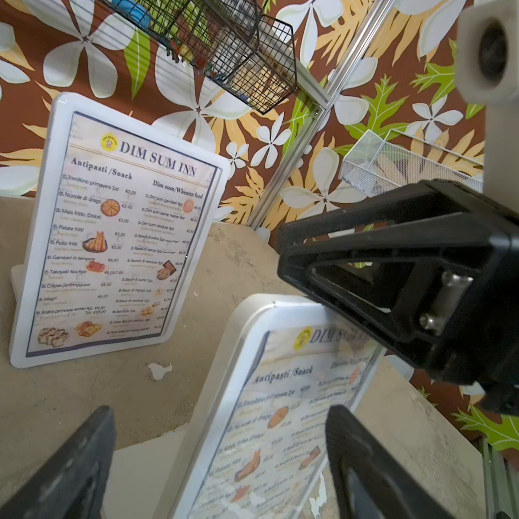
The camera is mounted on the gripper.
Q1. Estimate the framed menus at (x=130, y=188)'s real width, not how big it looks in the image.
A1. Around 16.2 centimeters across.

